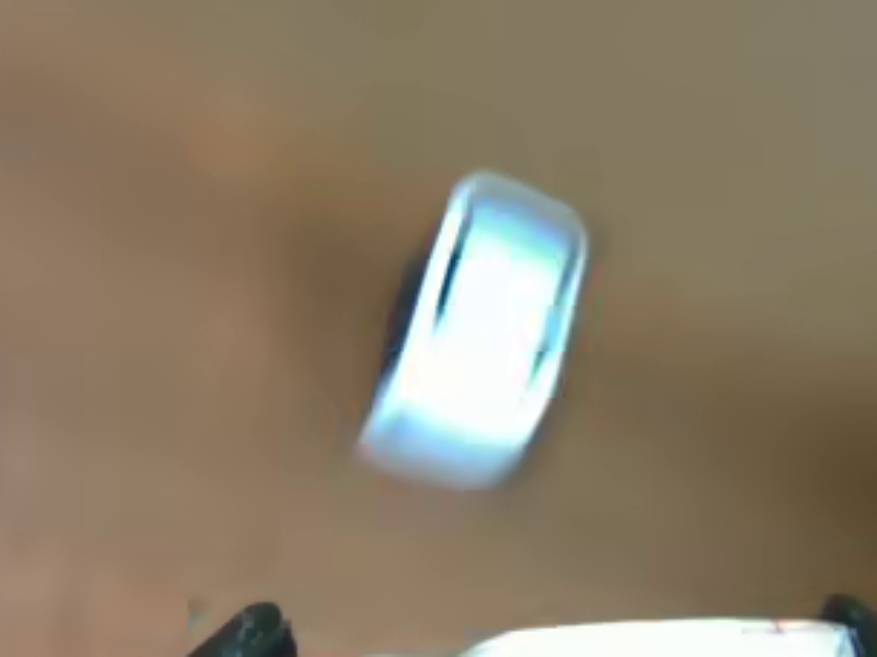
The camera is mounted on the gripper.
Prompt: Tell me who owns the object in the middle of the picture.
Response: I can't tell who owns it from the photo.

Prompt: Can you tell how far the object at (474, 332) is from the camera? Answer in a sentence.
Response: The object at (474, 332) sits 0.524m from the camera.

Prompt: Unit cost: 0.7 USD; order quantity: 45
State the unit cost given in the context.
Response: The unit cost is 0.7 USD.

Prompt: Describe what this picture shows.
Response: A blurry, shiny whitish object with rounded corners lies on a brown surface, with dark gripper tips and part of a bright white shape at the bottom edge.

